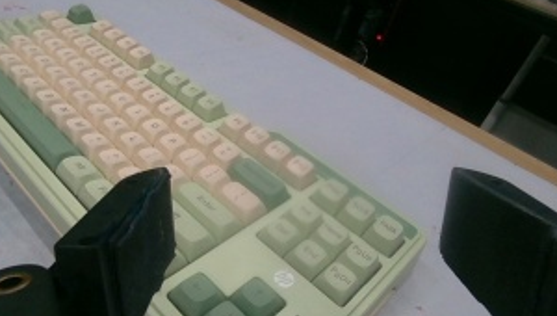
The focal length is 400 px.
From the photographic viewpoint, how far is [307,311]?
181mm

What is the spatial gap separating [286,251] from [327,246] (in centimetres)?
2.1

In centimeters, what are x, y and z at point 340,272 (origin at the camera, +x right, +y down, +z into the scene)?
(3.1, 5.6, 19.5)

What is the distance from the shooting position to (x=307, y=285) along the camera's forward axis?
0.192 metres

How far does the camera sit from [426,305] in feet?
0.768

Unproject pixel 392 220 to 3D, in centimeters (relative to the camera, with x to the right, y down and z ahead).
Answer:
(6.4, 3.5, 22.5)

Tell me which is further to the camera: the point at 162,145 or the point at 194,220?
the point at 162,145

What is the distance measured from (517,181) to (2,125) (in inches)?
16.78

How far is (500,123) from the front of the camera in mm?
1574

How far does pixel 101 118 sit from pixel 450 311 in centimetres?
24.6

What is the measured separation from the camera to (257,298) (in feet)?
0.573

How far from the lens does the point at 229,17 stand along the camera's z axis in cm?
57.4

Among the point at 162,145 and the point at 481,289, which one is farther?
the point at 162,145

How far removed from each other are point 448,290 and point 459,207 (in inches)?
7.00

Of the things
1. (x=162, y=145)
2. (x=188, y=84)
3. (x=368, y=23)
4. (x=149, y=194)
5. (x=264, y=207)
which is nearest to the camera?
(x=149, y=194)

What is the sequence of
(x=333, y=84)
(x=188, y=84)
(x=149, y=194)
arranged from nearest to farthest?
(x=149, y=194)
(x=188, y=84)
(x=333, y=84)

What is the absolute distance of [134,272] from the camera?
0.076 meters

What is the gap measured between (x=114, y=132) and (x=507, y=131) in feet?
5.411

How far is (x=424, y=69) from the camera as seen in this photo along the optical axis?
1.855 meters

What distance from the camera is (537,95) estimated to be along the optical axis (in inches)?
58.39

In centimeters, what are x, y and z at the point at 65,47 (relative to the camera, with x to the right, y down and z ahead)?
(-16.7, -8.7, 32.0)

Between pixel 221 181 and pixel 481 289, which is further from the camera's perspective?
pixel 221 181

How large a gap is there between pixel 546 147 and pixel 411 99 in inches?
50.51
